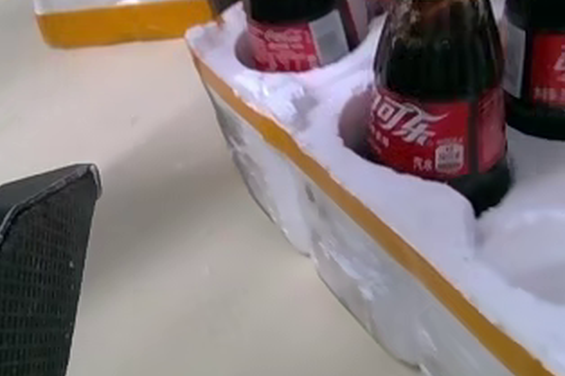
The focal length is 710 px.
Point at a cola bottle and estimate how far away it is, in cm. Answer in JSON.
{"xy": [438, 99], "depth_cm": 24.5}
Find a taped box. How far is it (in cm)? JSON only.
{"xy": [502, 306], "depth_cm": 20.0}
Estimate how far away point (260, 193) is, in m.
0.362
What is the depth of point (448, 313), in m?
0.223
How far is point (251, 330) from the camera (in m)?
0.329
